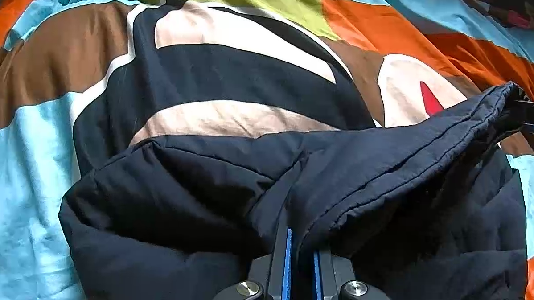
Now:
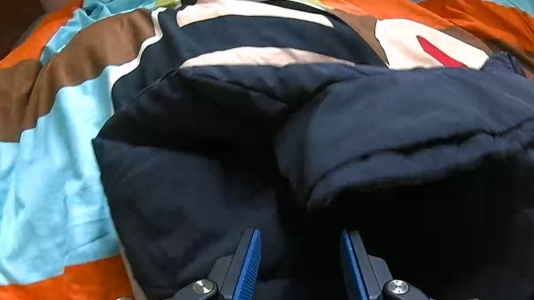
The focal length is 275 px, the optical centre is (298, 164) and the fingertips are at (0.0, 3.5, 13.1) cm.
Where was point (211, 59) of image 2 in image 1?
[187, 114]
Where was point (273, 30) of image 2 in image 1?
[263, 78]
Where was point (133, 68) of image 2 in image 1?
[98, 94]
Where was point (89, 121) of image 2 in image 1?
[50, 155]
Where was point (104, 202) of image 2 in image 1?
[70, 257]
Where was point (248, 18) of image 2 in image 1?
[238, 53]
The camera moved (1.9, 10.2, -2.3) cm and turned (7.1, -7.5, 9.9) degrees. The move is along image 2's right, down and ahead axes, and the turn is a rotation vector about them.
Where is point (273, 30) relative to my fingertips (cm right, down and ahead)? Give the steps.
Match in image 1: (263, 78)
Lens distortion: too large to triangulate
Estimated depth ≈ 27.1 cm
Right of the camera ≈ -2.8 cm
Down from the camera ≈ -14.5 cm
From the fingertips = (right, down, depth) - fingertips = (-2.8, -14.5, 27.1) - (0.0, 3.5, 13.1) = (-2.8, -18.0, 14.0) cm
Is that point where the fingertips would close? no
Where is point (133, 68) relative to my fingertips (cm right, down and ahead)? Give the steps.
Match in image 1: (98, 94)
Lens distortion: too large to triangulate
Estimated depth ≈ 25.1 cm
Right of the camera ≈ -18.2 cm
Down from the camera ≈ -10.7 cm
From the fingertips = (right, down, depth) - fingertips = (-18.2, -10.7, 25.1) - (0.0, 3.5, 13.1) = (-18.2, -14.2, 12.0) cm
Is that point where the fingertips would close? no
